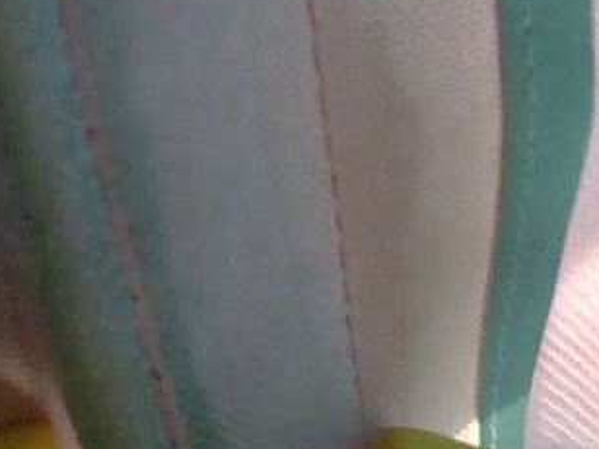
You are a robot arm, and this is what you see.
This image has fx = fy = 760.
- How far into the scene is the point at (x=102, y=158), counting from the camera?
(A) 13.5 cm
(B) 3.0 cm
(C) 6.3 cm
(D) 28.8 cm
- C
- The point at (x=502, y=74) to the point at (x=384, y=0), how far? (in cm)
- 2.2 cm
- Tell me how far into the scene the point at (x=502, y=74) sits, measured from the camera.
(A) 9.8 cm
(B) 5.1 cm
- A
